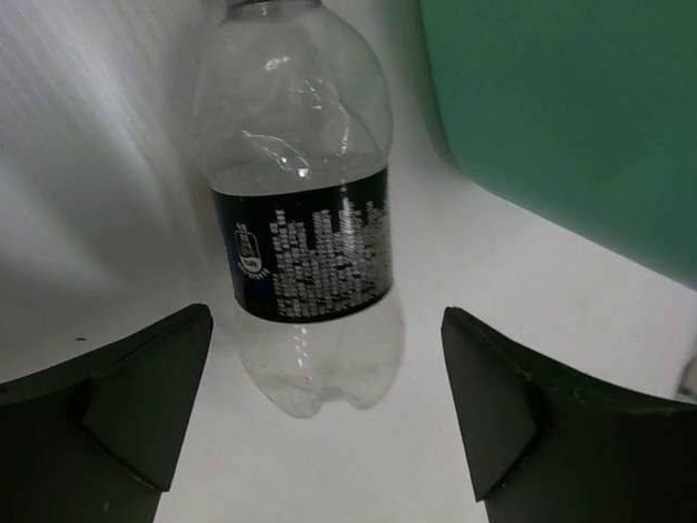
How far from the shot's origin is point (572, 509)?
0.070m

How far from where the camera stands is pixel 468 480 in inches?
16.25

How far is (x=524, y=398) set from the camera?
0.267 feet

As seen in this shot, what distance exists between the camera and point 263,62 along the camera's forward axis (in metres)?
0.110

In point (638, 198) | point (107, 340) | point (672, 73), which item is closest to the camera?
point (672, 73)

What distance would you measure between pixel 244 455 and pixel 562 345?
305 mm

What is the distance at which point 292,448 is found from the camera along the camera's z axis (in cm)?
24.5

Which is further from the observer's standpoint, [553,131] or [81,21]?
[553,131]

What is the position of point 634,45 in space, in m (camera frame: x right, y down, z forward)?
(0.068, -0.051, 0.103)

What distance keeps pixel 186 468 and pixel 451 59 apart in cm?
21.5

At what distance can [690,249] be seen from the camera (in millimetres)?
121

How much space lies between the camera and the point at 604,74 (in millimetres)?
113

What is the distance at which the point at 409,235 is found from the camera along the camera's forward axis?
0.223 m

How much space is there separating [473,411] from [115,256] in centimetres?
12.5

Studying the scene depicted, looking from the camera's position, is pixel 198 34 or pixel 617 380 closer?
pixel 198 34

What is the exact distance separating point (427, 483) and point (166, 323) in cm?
32.0

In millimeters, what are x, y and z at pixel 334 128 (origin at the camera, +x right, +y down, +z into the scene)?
(-4, -35, 114)

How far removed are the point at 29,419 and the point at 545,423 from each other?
83mm

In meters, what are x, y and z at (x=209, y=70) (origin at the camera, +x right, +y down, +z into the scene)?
(-0.038, -0.052, 0.116)

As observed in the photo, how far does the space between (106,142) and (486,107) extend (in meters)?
0.128

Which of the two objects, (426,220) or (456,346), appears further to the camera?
(426,220)

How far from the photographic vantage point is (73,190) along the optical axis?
0.131 metres

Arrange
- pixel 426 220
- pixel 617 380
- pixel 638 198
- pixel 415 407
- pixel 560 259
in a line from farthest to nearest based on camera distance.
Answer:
pixel 617 380 > pixel 560 259 > pixel 415 407 > pixel 426 220 > pixel 638 198
